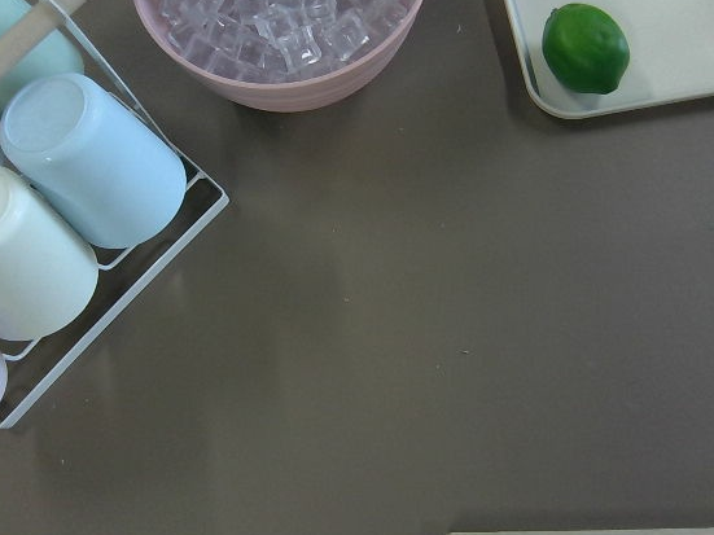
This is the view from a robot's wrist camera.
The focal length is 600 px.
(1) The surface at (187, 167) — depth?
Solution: 0.450 metres
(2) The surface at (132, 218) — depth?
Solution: 0.337 metres
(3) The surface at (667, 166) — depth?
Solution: 0.448 metres
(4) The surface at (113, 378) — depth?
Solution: 0.424 metres
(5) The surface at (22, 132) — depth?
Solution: 0.294 metres
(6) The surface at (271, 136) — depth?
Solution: 0.465 metres
